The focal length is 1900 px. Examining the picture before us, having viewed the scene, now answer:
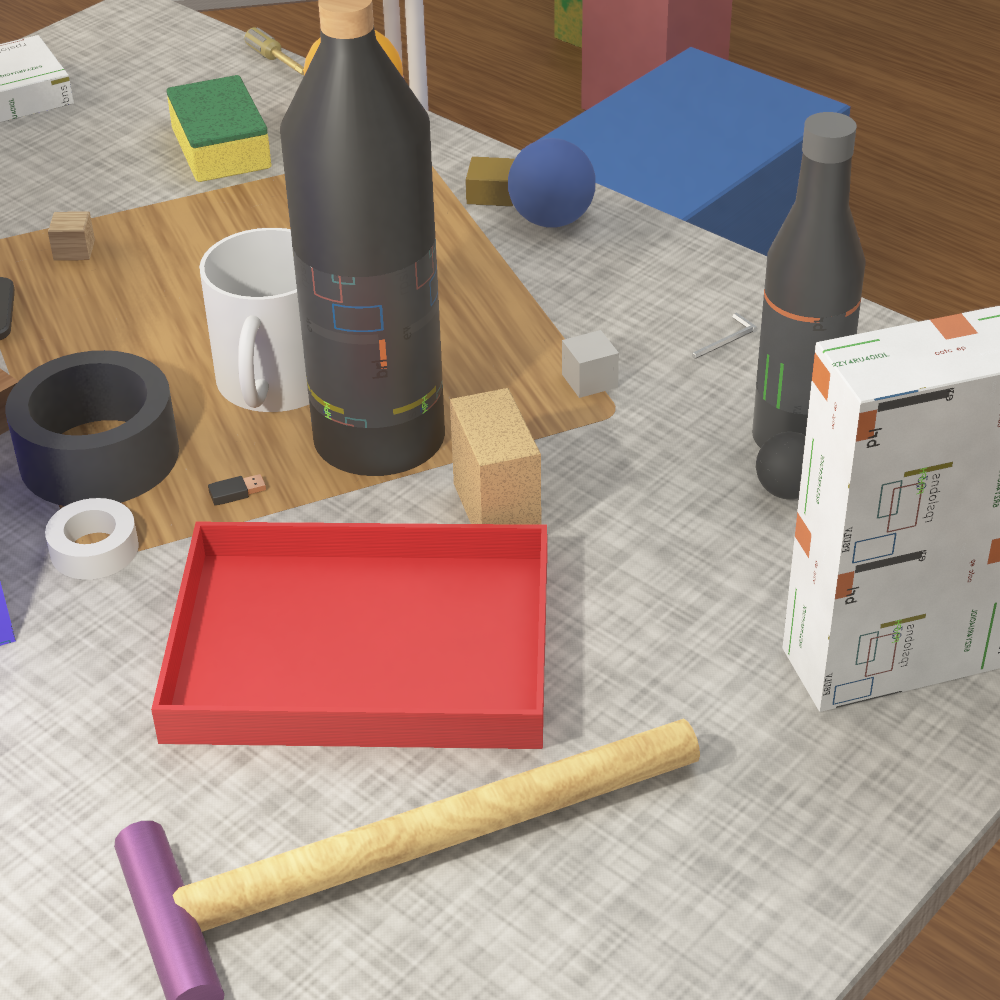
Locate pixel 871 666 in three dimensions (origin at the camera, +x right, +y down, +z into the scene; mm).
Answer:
(207, 93, 1055)

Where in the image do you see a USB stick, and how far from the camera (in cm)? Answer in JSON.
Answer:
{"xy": [235, 489], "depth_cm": 121.4}

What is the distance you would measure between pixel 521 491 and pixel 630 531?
0.081 m

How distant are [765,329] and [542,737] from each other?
31.4cm

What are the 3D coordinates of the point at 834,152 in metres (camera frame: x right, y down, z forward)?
(0.194, -0.202, 1.101)

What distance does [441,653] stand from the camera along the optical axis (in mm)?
1105

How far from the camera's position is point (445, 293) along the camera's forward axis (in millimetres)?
1388

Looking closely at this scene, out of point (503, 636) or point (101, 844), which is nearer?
point (101, 844)

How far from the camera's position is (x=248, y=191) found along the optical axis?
1.501 m

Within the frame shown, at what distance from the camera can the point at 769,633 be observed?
1117 millimetres

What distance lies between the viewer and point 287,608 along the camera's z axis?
44.74 inches

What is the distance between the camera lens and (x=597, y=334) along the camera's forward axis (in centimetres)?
129.6

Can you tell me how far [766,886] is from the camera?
97.8cm

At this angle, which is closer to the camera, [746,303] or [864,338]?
[864,338]

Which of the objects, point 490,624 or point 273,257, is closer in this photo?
point 490,624

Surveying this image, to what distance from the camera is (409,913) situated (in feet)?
3.180

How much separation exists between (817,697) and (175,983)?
38.8 centimetres

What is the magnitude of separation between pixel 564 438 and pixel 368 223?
22.7 centimetres
